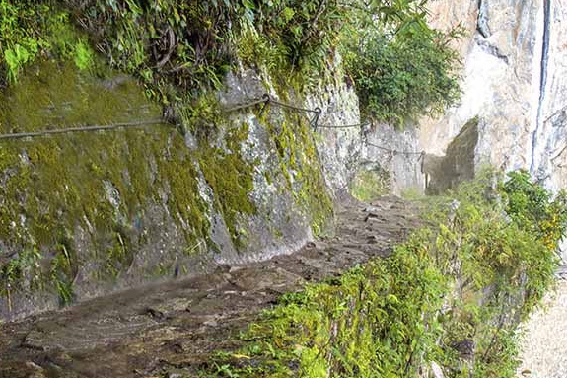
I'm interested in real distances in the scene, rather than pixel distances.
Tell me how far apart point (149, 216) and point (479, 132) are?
1089 cm

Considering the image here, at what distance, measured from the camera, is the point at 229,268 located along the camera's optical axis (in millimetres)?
3802

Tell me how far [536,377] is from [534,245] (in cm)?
521

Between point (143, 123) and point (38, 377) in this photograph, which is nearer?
point (38, 377)

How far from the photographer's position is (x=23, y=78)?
3088mm

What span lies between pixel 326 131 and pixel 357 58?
2.44 meters

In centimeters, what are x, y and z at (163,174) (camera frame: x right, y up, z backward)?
(-73, 9, -366)

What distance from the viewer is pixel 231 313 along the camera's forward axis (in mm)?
3058

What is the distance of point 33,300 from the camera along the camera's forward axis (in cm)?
286

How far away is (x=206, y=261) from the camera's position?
3.74 meters

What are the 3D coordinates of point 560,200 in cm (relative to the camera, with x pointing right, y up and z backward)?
(616, -26, -1345)

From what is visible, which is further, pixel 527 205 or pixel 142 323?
pixel 527 205

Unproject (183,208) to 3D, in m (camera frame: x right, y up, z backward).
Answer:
(-0.61, -0.12, -3.72)

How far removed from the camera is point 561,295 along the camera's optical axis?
14.8m

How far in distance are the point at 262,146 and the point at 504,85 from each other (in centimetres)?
1273

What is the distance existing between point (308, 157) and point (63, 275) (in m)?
2.66

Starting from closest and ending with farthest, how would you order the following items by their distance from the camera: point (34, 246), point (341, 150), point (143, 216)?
point (34, 246), point (143, 216), point (341, 150)

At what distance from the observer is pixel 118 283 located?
10.7 feet

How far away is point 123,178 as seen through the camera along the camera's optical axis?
3.42 metres

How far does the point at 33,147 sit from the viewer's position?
301cm

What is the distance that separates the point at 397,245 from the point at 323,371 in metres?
2.44

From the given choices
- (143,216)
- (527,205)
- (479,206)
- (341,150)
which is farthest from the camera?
(527,205)
